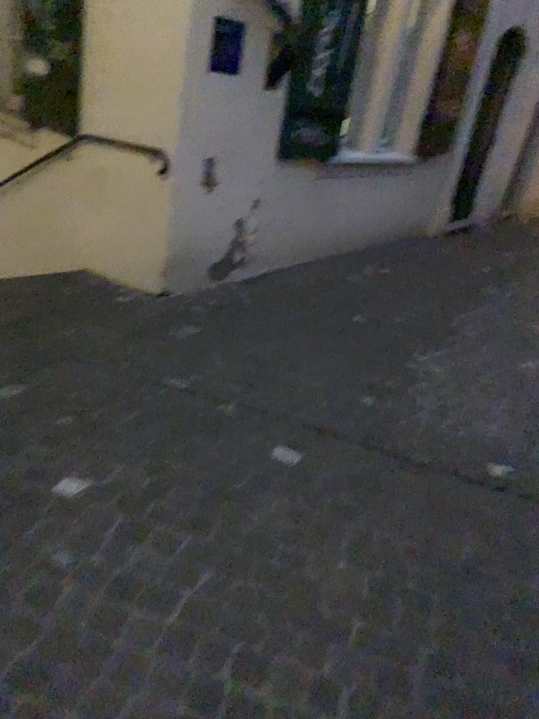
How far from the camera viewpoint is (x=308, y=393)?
3.01 metres

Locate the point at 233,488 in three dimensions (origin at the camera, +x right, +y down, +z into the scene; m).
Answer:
(-0.13, 0.50, 2.16)

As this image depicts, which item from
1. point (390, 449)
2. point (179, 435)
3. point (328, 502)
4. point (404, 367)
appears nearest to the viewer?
point (328, 502)

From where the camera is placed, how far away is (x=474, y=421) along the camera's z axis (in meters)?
3.12

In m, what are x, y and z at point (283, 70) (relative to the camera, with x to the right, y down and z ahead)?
(0.10, -1.90, 4.00)

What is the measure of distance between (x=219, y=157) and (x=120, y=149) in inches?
24.3

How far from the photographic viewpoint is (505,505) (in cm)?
244

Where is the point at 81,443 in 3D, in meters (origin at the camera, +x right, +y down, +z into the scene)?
(-0.70, 0.35, 2.23)

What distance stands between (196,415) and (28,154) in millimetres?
2709

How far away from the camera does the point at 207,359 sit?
3.12 metres

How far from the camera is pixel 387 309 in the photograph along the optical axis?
15.0ft

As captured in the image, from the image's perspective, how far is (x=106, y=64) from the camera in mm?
3467

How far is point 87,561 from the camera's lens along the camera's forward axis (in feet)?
5.62

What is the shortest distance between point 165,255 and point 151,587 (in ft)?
7.76

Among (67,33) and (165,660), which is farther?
(67,33)

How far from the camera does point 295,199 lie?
15.7ft

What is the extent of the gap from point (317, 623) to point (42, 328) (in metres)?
2.20

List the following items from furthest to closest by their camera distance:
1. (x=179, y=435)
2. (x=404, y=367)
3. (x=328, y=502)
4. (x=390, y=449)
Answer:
(x=404, y=367) → (x=390, y=449) → (x=179, y=435) → (x=328, y=502)

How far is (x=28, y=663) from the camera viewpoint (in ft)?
4.58

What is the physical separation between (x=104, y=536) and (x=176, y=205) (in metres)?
2.31

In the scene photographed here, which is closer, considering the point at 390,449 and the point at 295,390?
the point at 390,449

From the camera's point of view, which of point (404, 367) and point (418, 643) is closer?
point (418, 643)

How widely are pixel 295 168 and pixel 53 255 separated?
1923 millimetres
